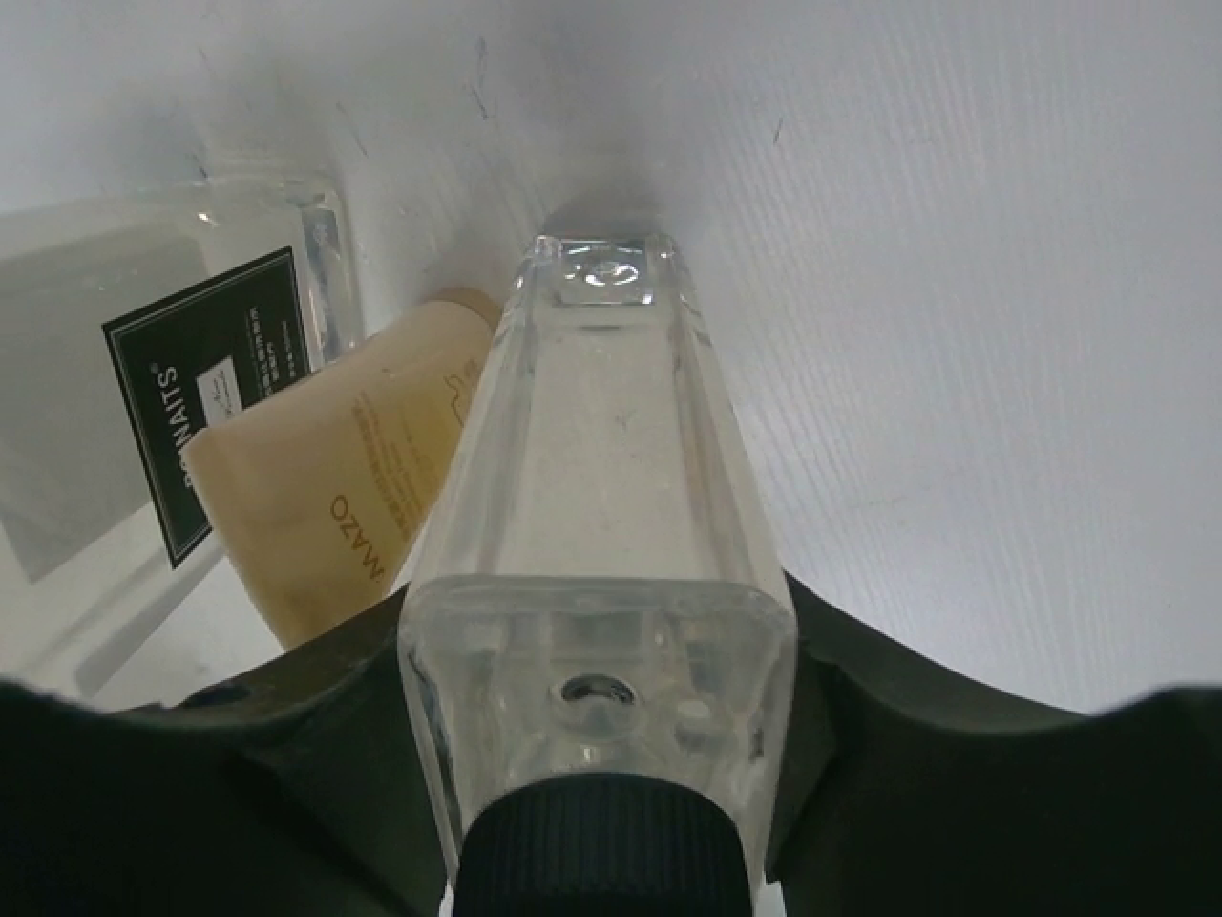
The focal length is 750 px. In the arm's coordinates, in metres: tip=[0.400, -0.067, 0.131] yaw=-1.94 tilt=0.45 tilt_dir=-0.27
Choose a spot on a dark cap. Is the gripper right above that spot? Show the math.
Dark cap: at (606, 849)
Going straight down, the gripper lands at: (624, 382)
Offset right in the image ≈ 0.005 m (measured in the arm's xy plane; from this camera angle, the point appears left of the landing spot)
Offset up in the image ≈ 0.013 m (measured in the arm's xy plane; from this camera angle, the point appears below the landing spot)
Image right, in the arm's axes = (cos(yaw), sin(yaw)) = (cos(-1.94), sin(-1.94)) = (-0.361, -0.933)
Image up, in the arm's axes = (-sin(yaw), cos(yaw)) = (0.933, -0.361)
Move = offset right × image right + offset up × image up = 0.005 × (-0.361, -0.933) + 0.013 × (0.933, -0.361) = (0.010, -0.009) m
Target = tip + move = (0.400, -0.067) + (0.010, -0.009) = (0.410, -0.076) m
Length of the move = √(0.010² + (-0.009)²) = 0.013 m
Lined up (within 0.02 m)? 0.013 < 0.02, so yes
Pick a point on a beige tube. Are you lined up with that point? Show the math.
Beige tube: at (344, 490)
Going straight down, the gripper lands at: (624, 382)
Offset right in the image ≈ -0.049 m
Offset up in the image ≈ 0.015 m (measured in the arm's xy plane; from this camera angle, the point appears below the landing spot)
Image right, in the arm's axes = (cos(yaw), sin(yaw)) = (cos(-1.94), sin(-1.94)) = (-0.361, -0.933)
Image up, in the arm's axes = (-sin(yaw), cos(yaw)) = (0.933, -0.361)
Move = offset right × image right + offset up × image up = -0.049 × (-0.361, -0.933) + 0.015 × (0.933, -0.361) = (0.032, 0.040) m
Target = tip + move = (0.400, -0.067) + (0.032, 0.040) = (0.432, -0.027) m
Length of the move = √(0.032² + 0.040²) = 0.051 m
Lined up (within 0.02 m)? 0.051 ≥ 0.02, so no
